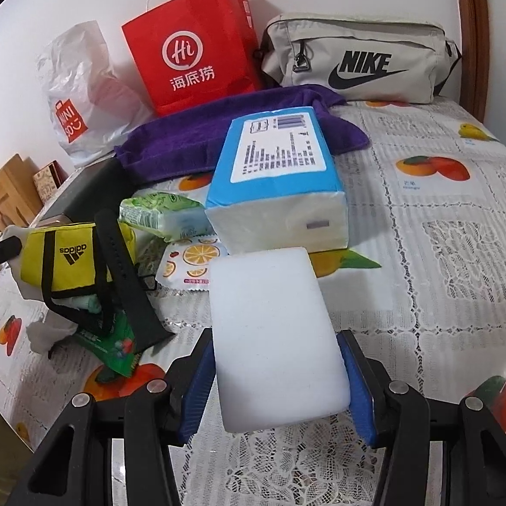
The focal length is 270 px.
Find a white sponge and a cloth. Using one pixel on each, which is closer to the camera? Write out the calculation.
White sponge: at (278, 358), depth ≈ 10.1 cm
Cloth: at (162, 153), depth ≈ 28.5 cm
Compare the depths: 10.1 < 28.5
Closer to the camera: white sponge
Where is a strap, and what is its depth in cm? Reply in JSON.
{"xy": [85, 319], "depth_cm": 15.7}
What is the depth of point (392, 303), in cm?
15.4
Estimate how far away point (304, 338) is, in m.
0.105
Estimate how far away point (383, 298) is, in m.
0.158
